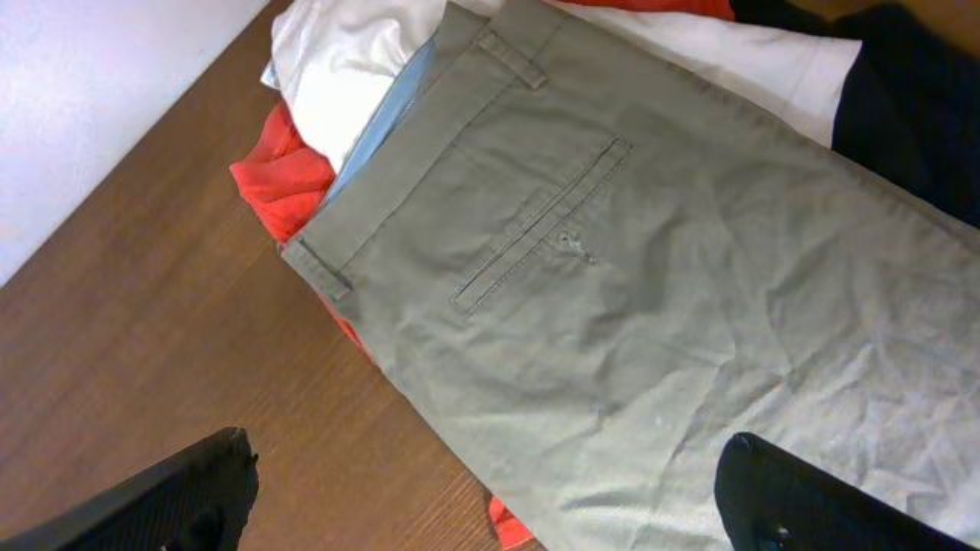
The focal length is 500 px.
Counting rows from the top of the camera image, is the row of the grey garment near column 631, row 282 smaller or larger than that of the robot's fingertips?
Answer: Smaller
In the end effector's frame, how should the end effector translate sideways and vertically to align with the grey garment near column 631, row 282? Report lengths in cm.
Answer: Right 7.7 centimetres and down 4.4 centimetres
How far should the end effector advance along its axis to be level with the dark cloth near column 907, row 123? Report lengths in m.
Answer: 0.210 metres
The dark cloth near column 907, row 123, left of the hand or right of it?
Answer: Right
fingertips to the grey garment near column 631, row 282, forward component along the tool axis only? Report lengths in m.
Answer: 0.169 metres
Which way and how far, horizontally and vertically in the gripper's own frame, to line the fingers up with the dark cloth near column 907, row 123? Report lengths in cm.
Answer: Right 23.0 centimetres and up 3.4 centimetres
